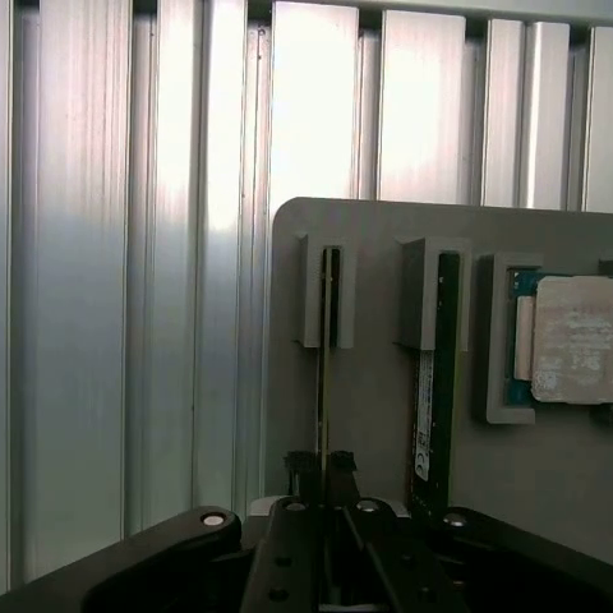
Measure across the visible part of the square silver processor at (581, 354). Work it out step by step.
True size ≈ 4.4 cm
Opposite edges: (578, 404), (587, 275)
Apparent size = √((587 − 578)² + (404 − 275)²) = 129 px
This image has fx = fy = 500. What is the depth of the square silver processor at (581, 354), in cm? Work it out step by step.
Distance = focal length × true size / apparent size = 500 × 4.4 / 129 = 17.1 cm
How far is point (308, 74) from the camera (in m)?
0.180
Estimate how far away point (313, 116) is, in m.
0.180
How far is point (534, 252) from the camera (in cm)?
18.0
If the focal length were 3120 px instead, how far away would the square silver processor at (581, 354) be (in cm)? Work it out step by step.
Distance = focal length × true size / apparent size = 3120 × 4.4 / 129 = 106.4 cm
